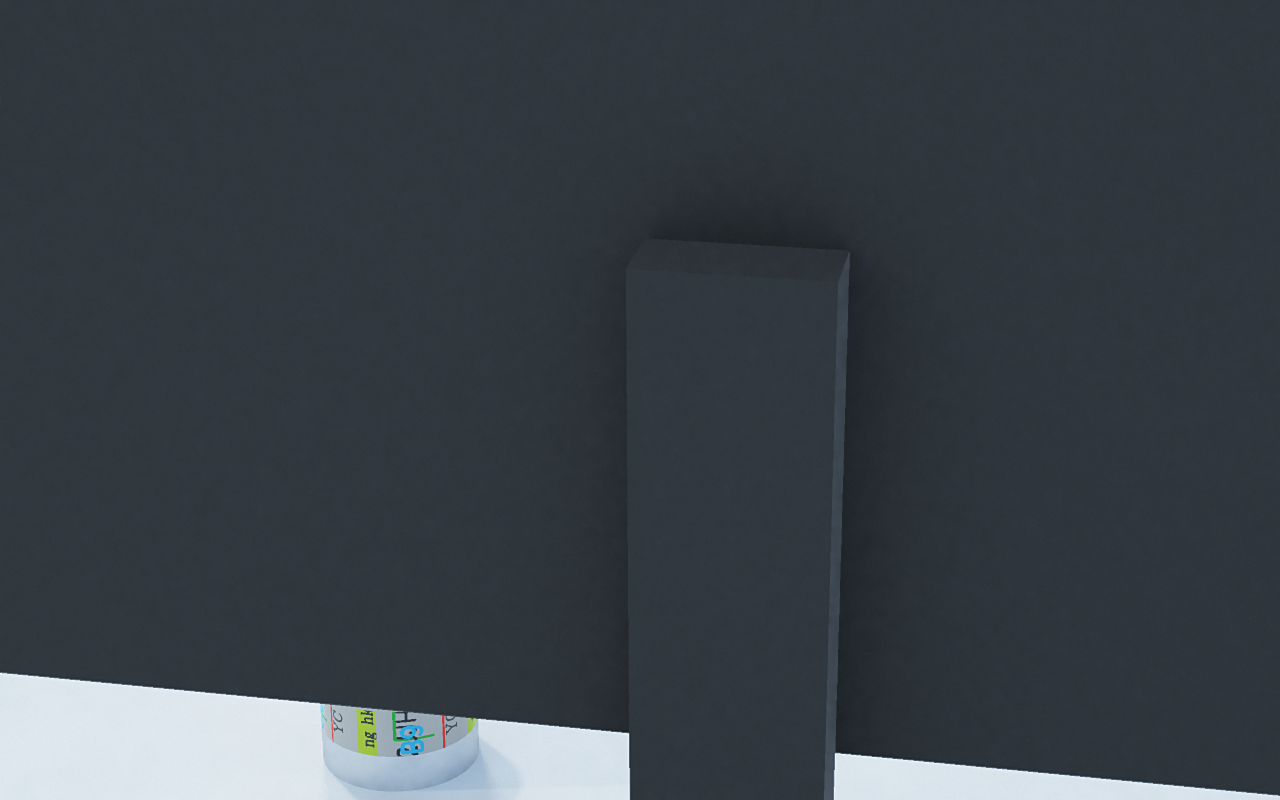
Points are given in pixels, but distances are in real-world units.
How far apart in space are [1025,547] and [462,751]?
333 mm

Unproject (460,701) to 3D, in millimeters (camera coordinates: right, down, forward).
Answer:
(-53, 89, 741)

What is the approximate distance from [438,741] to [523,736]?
50 millimetres

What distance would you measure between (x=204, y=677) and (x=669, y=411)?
18.4 cm

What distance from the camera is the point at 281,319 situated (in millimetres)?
706

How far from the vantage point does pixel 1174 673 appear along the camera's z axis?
27.29 inches

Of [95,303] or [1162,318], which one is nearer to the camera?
[1162,318]

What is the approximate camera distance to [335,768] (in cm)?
95.7

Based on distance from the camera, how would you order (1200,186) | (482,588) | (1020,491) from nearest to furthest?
1. (1200,186)
2. (1020,491)
3. (482,588)

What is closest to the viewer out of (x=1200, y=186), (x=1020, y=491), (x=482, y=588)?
(x=1200, y=186)

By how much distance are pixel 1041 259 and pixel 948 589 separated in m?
0.100

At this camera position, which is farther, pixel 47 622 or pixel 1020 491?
pixel 47 622

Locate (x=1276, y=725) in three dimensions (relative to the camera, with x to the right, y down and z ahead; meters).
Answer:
(0.175, 0.089, 0.693)

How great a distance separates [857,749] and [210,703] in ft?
1.224

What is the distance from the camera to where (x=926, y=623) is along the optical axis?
70.2 cm

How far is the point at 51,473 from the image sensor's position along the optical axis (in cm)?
73.9

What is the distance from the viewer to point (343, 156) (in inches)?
26.91

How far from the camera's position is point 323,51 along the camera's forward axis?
673 mm

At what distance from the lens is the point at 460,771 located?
959 millimetres

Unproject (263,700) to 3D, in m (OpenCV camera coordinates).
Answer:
(-0.151, 0.121, 1.013)

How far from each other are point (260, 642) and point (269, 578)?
2.2 cm

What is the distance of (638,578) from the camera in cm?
68.4

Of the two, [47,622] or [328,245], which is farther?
[47,622]
